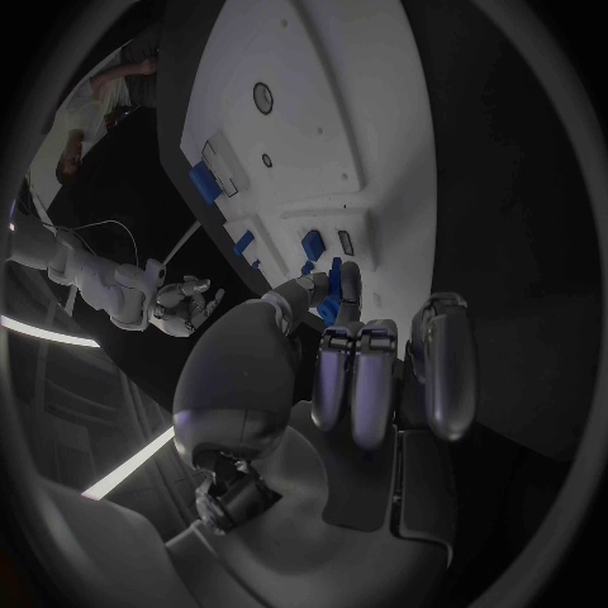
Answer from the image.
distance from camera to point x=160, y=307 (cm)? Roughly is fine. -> Its depth is about 29 cm.
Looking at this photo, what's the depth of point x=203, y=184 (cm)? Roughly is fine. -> The camera is 22 cm from point x=203, y=184.
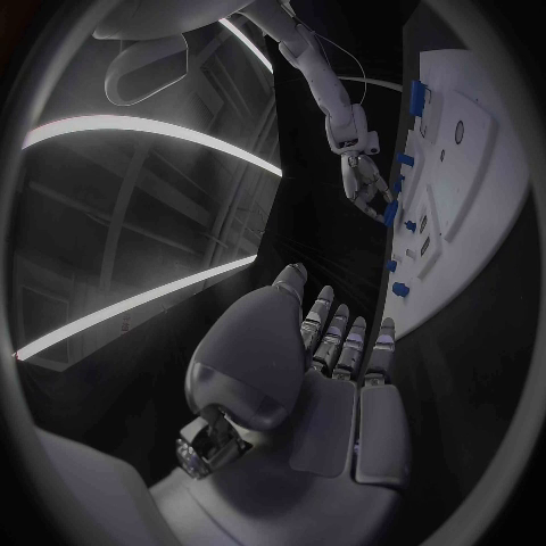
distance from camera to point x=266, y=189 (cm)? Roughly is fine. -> Its depth is about 313 cm.
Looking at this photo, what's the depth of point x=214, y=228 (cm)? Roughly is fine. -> The camera is 237 cm from point x=214, y=228.
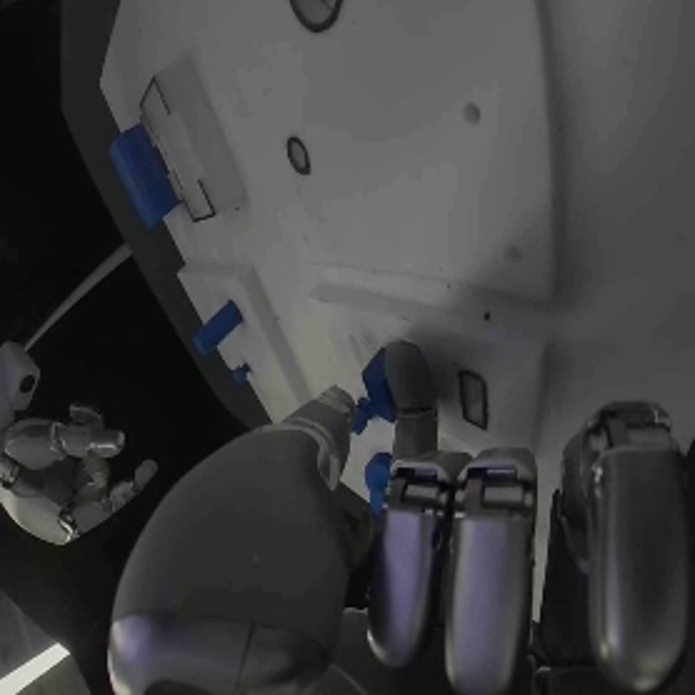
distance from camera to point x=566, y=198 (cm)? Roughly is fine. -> Its depth is about 7 cm.
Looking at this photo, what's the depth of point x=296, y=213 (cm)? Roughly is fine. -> The camera is 14 cm from point x=296, y=213.
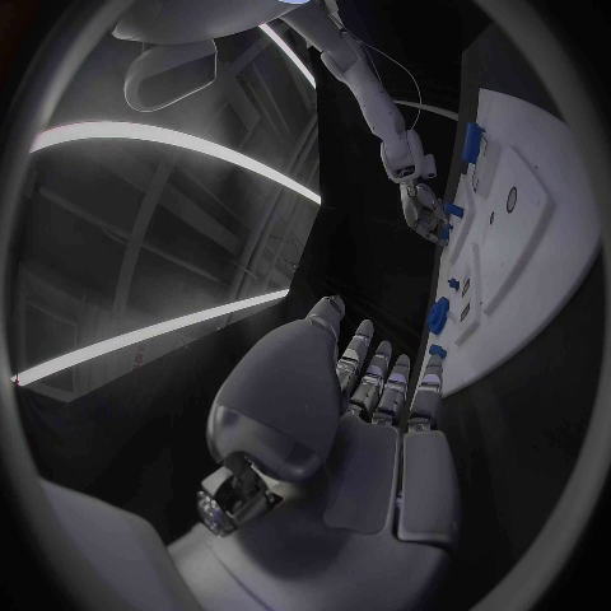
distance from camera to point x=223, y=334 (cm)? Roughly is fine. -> Its depth is about 112 cm.
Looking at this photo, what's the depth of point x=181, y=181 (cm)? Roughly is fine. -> The camera is 149 cm from point x=181, y=181.
